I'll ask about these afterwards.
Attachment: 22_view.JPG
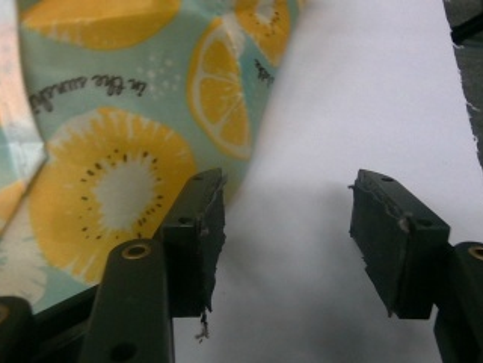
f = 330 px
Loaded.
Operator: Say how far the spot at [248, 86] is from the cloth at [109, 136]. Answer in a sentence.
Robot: As the crow flies, the spot at [248, 86] to the cloth at [109, 136] is 0.051 m.
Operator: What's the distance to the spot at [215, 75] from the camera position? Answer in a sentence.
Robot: The depth at the spot at [215, 75] is 0.106 m.
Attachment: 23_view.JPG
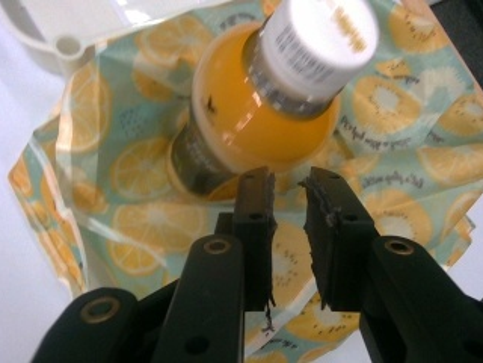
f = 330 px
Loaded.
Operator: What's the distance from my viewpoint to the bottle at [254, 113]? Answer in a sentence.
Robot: Measured from the camera, the bottle at [254, 113] is 0.110 m away.
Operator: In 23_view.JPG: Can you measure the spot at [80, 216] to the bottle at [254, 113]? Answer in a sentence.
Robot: Measured point to point, the spot at [80, 216] and the bottle at [254, 113] are 0.124 m apart.
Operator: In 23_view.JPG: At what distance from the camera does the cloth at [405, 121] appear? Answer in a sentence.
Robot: The cloth at [405, 121] has a depth from the camera of 0.213 m.
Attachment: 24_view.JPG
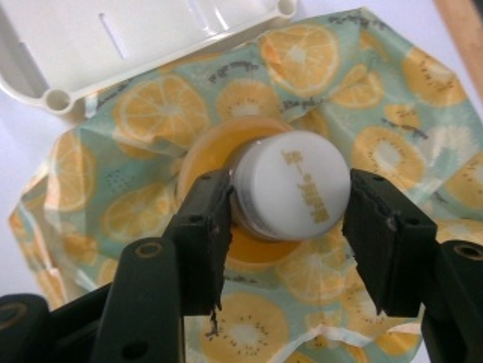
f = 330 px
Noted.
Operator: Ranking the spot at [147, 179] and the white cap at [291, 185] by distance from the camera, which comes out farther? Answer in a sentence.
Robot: Between the spot at [147, 179] and the white cap at [291, 185], the greater distance from the camera belongs to the spot at [147, 179].
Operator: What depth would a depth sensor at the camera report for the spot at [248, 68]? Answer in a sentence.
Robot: From where the picture was taken, the spot at [248, 68] is about 0.198 m away.
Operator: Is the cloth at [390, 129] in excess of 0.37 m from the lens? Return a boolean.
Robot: false
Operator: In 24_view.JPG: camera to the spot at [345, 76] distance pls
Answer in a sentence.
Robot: The camera is separated from the spot at [345, 76] by 0.212 m.
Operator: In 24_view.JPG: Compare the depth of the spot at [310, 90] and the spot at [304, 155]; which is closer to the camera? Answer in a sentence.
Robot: For the spot at [310, 90] versus the spot at [304, 155], closer to the camera is the spot at [304, 155].
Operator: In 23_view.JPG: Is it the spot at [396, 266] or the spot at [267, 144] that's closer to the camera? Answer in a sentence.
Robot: The nearer to the camera, of the spot at [396, 266] and the spot at [267, 144], is the spot at [396, 266].
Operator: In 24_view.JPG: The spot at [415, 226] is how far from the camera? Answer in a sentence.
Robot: From where the picture was taken, the spot at [415, 226] is about 0.070 m away.
